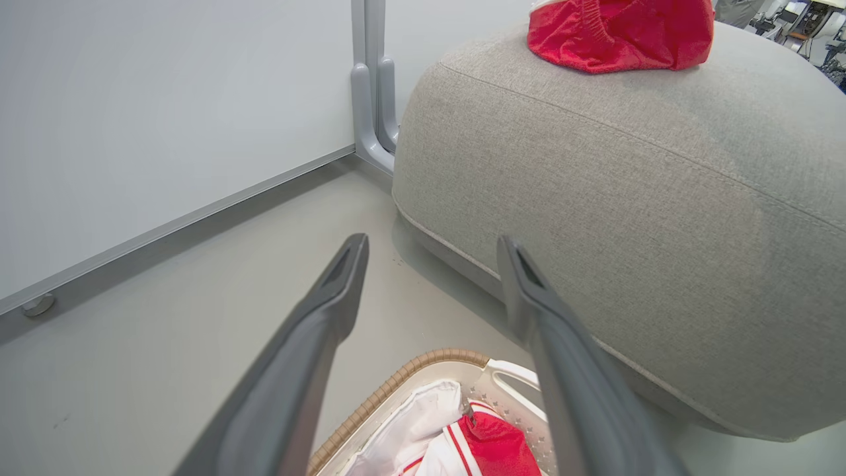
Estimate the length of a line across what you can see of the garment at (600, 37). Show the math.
Actual size ≈ 17.1 cm
Endpoints: (527, 37), (712, 37)
Size in the image = 712 - 527 = 185 px
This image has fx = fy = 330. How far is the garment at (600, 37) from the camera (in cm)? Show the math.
Distance from the camera = focal length · actual size / size in the image = 330 · 17.1 / 185 = 30.5 cm
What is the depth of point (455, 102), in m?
0.361
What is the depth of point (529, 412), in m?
0.288
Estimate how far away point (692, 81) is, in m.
0.299
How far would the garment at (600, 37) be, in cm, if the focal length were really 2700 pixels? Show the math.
Distance from the camera = focal length · actual size / size in the image = 2700 · 17.1 / 185 = 249.6 cm
